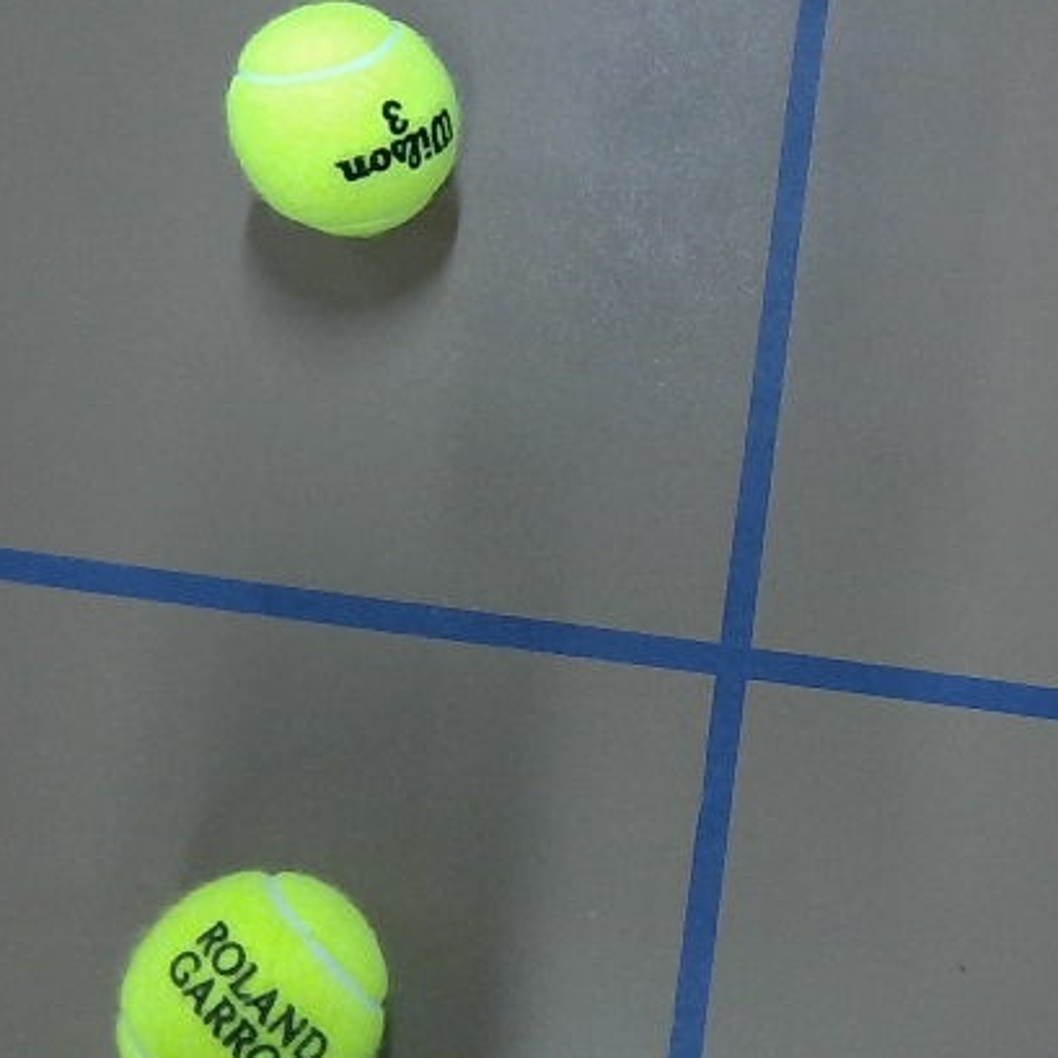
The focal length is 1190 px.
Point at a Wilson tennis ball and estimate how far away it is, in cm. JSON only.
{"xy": [345, 117], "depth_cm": 34.2}
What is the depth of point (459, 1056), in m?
0.359
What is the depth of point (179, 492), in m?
0.383
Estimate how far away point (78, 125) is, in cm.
40.3
